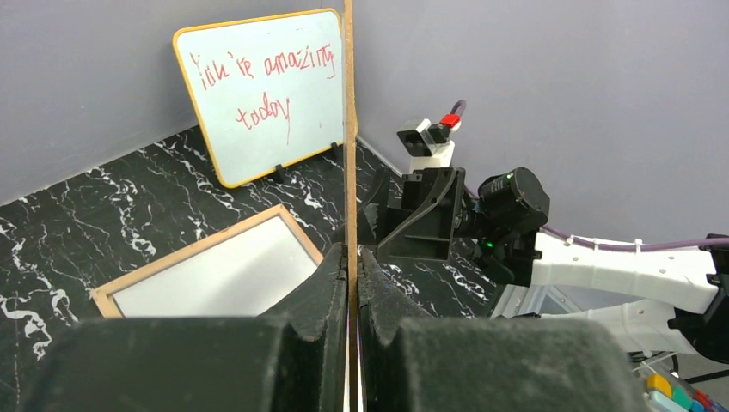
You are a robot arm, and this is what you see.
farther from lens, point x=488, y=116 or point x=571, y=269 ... Point x=488, y=116
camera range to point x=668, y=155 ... 24.0 inches
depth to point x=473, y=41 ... 27.3 inches
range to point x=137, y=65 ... 23.2 inches
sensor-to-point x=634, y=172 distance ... 25.7 inches
